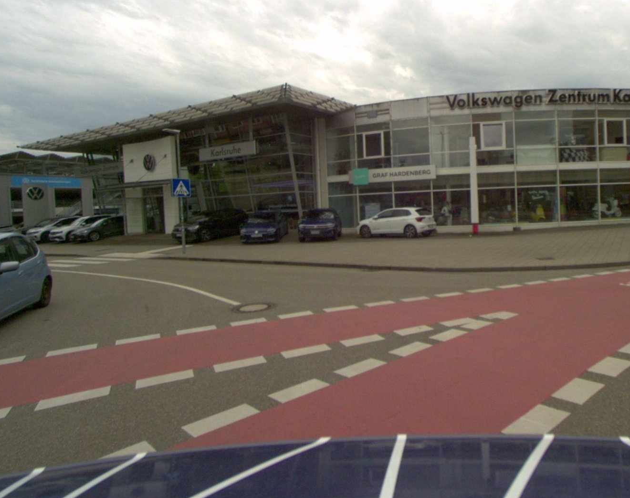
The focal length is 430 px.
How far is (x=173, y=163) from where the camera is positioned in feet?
95.0

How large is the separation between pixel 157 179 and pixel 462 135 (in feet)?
64.7

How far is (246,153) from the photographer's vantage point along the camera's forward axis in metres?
25.2

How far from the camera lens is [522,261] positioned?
11748 mm

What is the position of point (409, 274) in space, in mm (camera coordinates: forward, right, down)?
(11556, 2632, 695)

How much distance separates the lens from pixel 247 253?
1881 centimetres

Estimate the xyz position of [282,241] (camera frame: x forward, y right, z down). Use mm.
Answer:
(22587, -1350, -390)

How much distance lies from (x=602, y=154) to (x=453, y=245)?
11249 millimetres

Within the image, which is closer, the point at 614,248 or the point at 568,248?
the point at 614,248

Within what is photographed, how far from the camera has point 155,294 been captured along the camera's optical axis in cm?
1085

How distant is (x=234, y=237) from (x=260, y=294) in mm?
16774

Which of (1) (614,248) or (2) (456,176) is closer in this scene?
(1) (614,248)

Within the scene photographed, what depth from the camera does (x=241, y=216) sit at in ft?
87.6

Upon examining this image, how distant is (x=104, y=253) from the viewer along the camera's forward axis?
23.8 meters

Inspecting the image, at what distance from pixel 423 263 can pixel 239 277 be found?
5.26 meters

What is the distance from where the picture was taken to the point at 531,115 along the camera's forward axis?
21.1 metres

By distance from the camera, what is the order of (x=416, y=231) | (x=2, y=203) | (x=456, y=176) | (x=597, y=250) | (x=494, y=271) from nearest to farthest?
(x=494, y=271)
(x=597, y=250)
(x=416, y=231)
(x=456, y=176)
(x=2, y=203)

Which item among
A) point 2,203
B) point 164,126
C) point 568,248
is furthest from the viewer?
point 2,203

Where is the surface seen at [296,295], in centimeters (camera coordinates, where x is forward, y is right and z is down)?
(957, -29, 96)

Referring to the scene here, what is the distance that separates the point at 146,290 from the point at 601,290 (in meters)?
10.1

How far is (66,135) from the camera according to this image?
109 ft

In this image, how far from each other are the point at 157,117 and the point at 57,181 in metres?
41.2

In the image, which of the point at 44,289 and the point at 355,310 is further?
the point at 44,289
